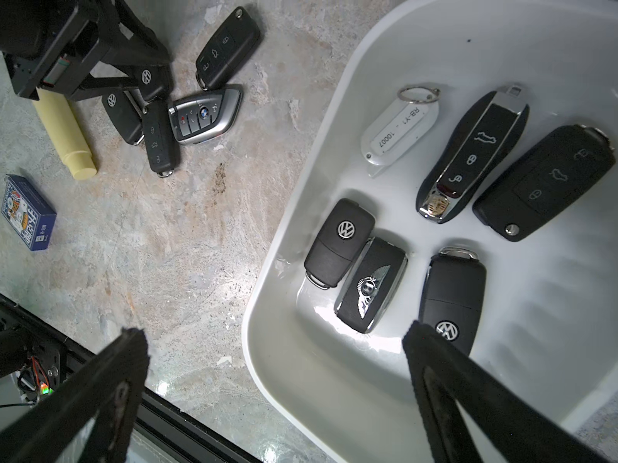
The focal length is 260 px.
### Would the camera flash's light be stronger by the time it reached the car key near (567,161) than at the black flip key near (230,45)? Answer in JSON.
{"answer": "yes"}

### Suppose the photo is turned upside down. Does the car key near (567,161) end up nearer the top than the black flip key near (230,45)? Answer in JSON.
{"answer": "yes"}

### Would moving the black flip key near (230,45) a bit to the right, as the camera sees it, bring it sideways closer to the car key near (567,161)? Answer in JSON.
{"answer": "yes"}

### To hide the car key near (567,161), which half of the photo should you cover, the left or right? Answer in JSON.
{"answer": "right"}

### Suppose a lens blur is added that grows stronger with distance from the camera. Which of the black flip key near (230,45) or the car key near (567,161) would be more blurred? Answer in JSON.
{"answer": "the black flip key"}

